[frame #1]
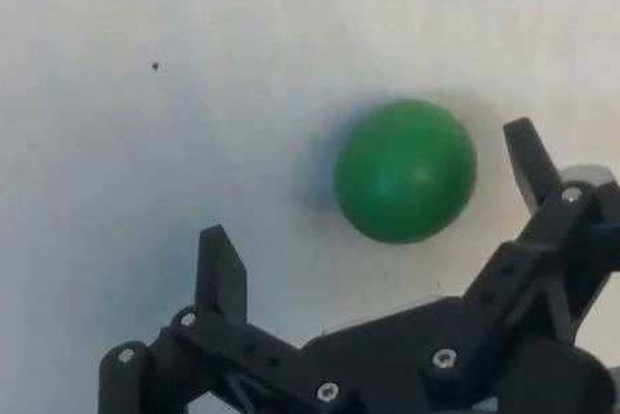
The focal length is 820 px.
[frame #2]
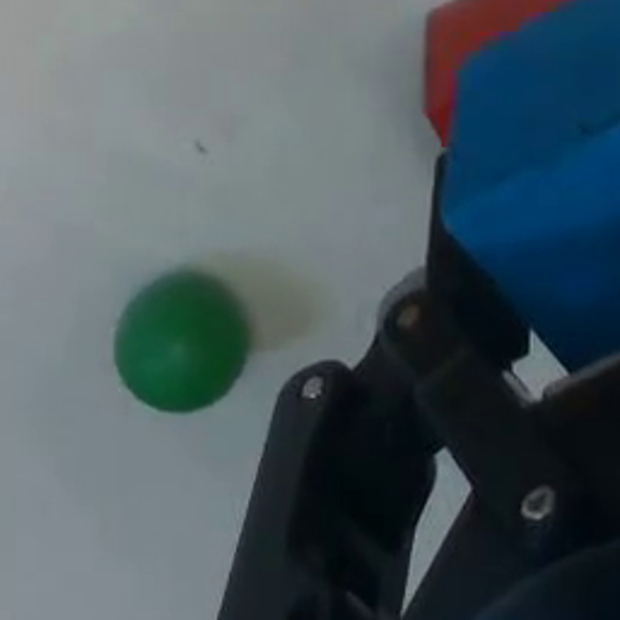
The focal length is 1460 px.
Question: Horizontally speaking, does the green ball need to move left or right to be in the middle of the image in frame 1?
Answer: left

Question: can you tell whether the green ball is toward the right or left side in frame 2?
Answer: left

